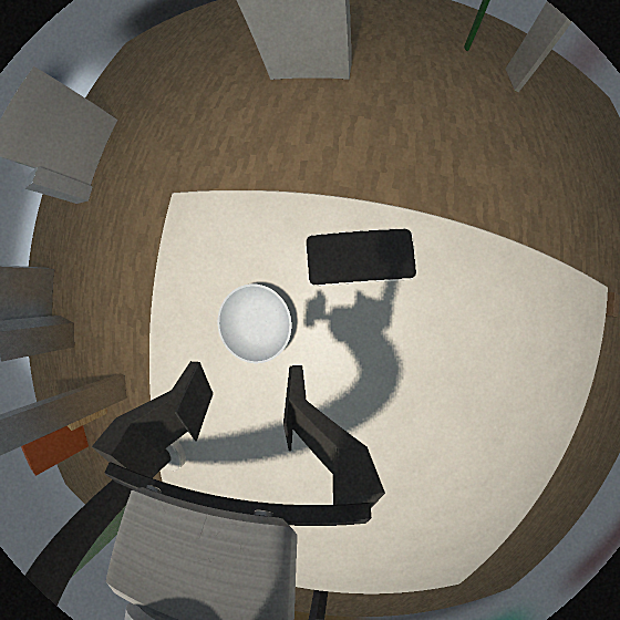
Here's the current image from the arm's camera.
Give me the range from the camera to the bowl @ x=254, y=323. 32.6 cm
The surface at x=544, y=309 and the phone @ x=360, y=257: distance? 32.7 cm
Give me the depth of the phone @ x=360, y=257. 29.8 cm
